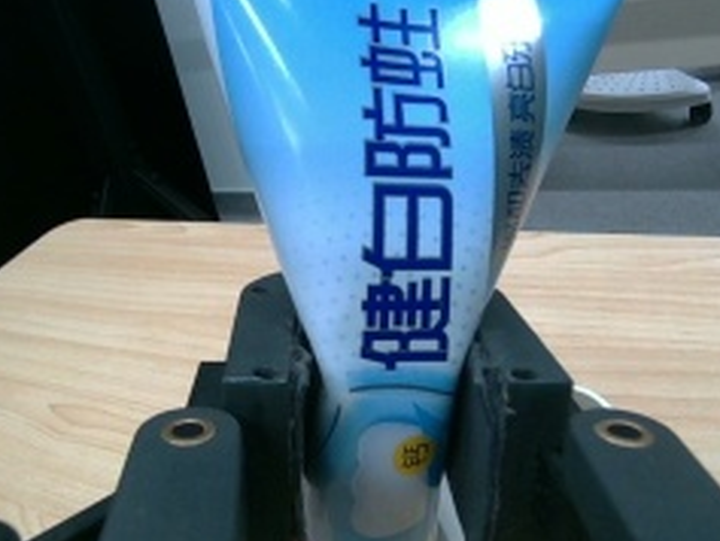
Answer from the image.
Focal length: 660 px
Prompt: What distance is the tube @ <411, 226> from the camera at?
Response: 77 mm

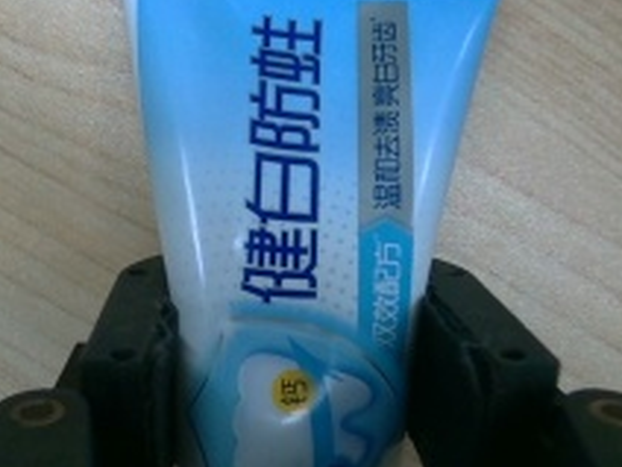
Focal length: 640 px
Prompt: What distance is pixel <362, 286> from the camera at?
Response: 79 mm

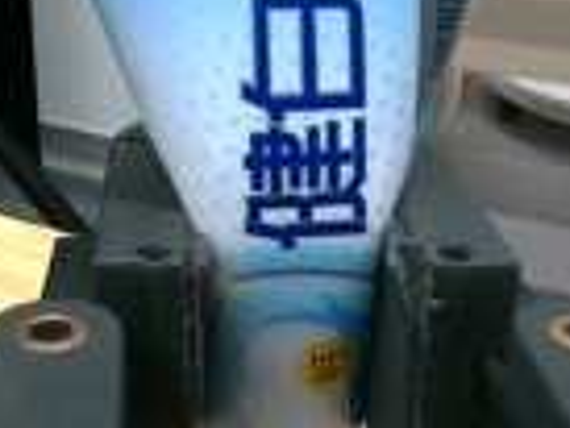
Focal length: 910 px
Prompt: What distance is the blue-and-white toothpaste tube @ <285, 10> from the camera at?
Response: 77 mm

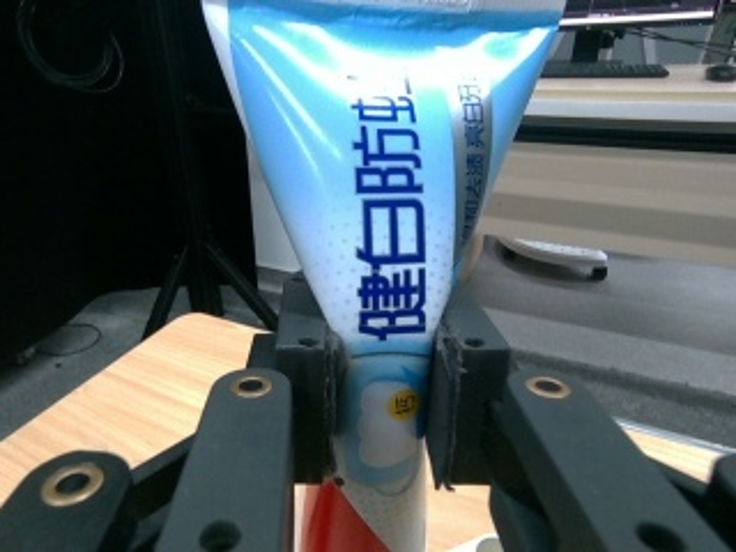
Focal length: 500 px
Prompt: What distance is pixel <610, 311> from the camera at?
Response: 1781 mm

